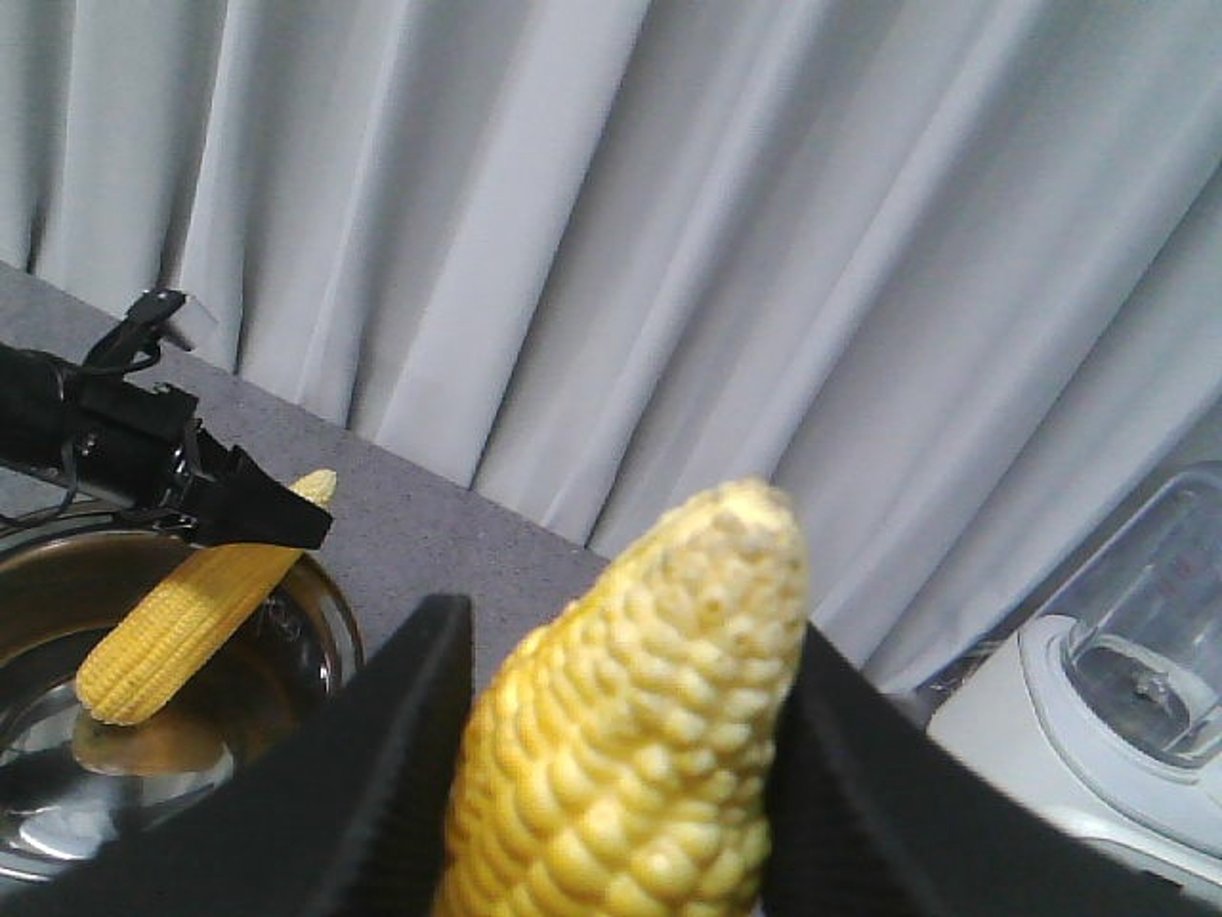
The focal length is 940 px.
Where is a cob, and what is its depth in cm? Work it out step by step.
Pixel: (214, 591)
Opposite edges: (153, 589), (215, 651)
Span in the image = √((215 − 153)² + (651 − 589)²) = 88 px
Actual span ≈ 5.0 cm
Depth = focal length × actual span ÷ span in the image = 940 × 5.0 ÷ 88 = 53.4 cm
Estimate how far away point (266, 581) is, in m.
0.558
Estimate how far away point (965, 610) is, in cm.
82.8
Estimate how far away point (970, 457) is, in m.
0.739
